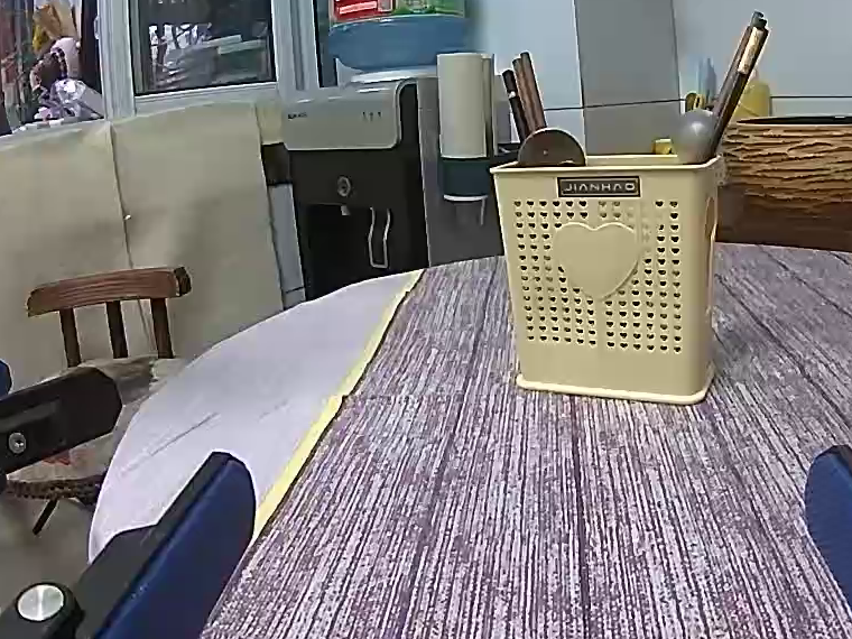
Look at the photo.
**Suppose you stand behind the camera facing the same way. Which shoulder, right or left, is the woven basket at <790, 163> farther from?
(A) right
(B) left**
B

**With sorted(objs, key=lambda o: -o.x), would the cream perforated utensil holder at <610, 244> appear after or before a detection at the image's centre column?
(A) after
(B) before**
B

